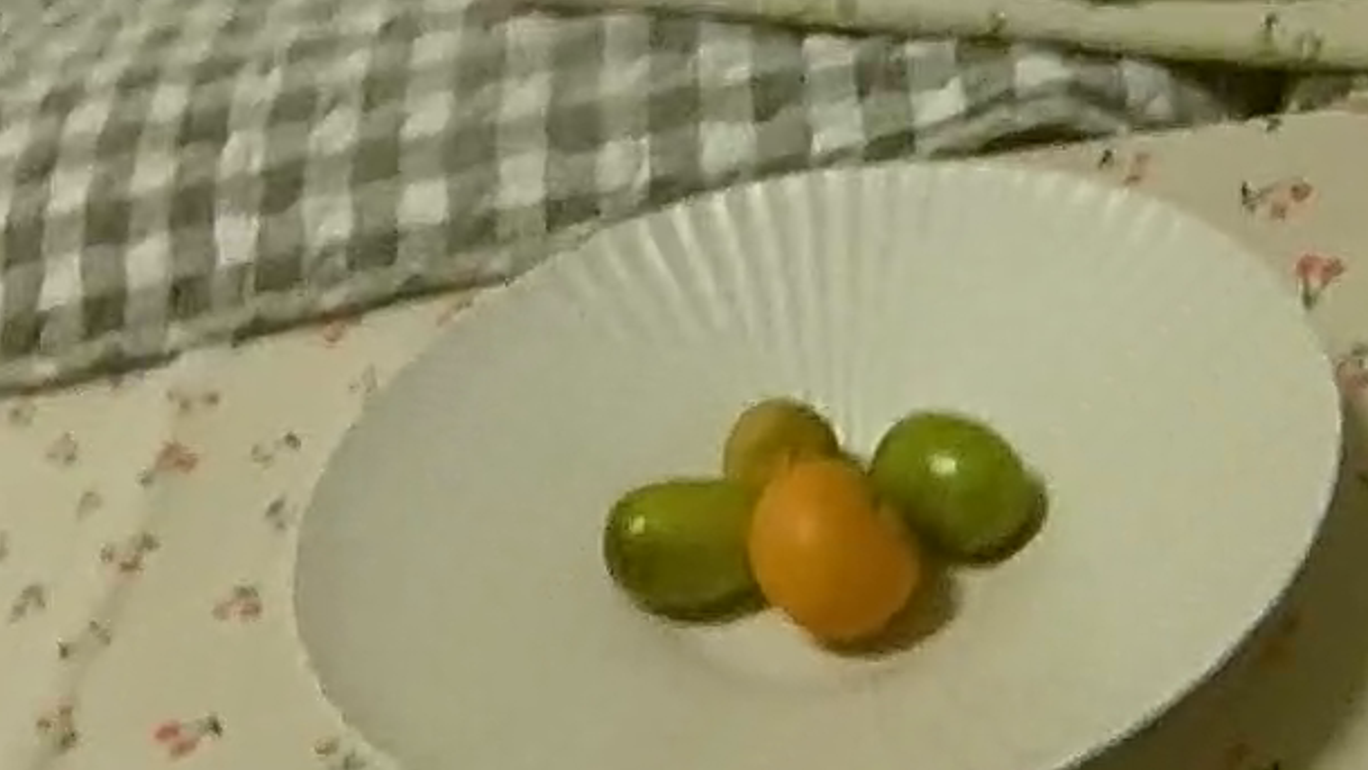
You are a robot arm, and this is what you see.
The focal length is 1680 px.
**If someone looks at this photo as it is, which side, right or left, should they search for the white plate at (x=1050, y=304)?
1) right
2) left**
1

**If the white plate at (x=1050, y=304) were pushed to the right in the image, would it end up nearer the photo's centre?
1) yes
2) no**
2

